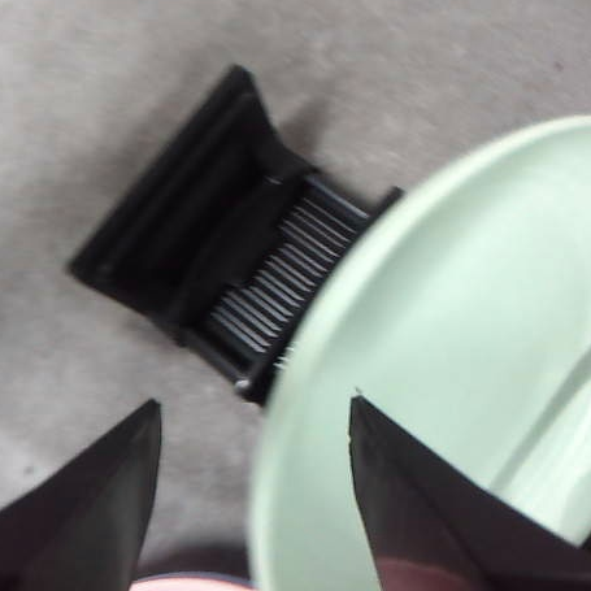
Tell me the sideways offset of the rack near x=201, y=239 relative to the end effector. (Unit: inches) 1.0 left
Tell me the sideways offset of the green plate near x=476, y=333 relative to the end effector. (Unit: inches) 3.0 right
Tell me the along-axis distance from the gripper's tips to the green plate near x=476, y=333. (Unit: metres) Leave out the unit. 0.078
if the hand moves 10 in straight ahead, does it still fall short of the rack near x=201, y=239 no
